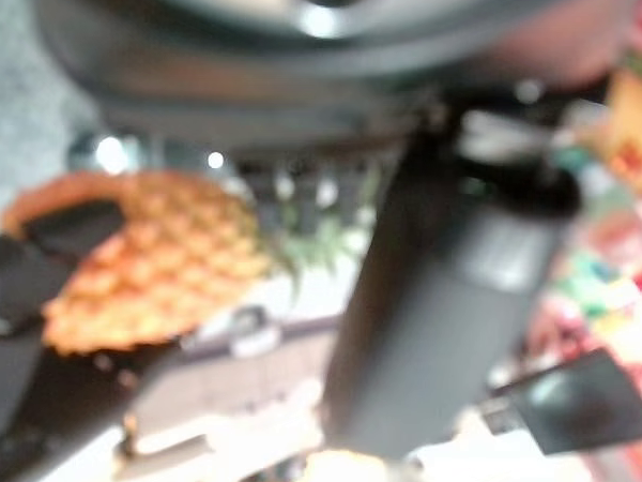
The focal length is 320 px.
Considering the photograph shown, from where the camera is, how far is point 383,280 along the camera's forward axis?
0.222 feet

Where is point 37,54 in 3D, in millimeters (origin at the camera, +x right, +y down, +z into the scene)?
(-383, -252, 457)

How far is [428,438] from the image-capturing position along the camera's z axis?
0.080m

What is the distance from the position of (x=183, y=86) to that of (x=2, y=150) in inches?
27.73

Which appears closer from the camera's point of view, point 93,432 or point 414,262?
point 414,262

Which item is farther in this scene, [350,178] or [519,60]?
[350,178]

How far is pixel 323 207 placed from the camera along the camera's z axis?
19.6cm

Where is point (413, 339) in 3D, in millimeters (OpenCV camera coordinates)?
(19, 20, 64)

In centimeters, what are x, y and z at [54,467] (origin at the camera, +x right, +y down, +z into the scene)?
(-12.9, 11.0, 15.3)

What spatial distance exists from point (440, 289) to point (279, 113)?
0.044 m

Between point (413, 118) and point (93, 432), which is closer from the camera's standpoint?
point (413, 118)

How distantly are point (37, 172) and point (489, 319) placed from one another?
2.507 ft

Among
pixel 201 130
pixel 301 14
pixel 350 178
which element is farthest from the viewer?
pixel 350 178

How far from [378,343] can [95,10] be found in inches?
2.84

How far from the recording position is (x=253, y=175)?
142 millimetres

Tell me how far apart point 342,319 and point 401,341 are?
20 mm

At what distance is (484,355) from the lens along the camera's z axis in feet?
0.208

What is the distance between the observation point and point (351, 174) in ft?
0.504

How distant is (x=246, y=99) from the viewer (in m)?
0.057

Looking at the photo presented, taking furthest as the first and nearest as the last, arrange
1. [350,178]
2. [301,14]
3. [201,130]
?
[350,178]
[201,130]
[301,14]

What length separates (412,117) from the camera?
0.207 ft

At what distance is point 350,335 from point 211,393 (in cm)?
125.3

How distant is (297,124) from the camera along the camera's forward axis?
6.5 cm
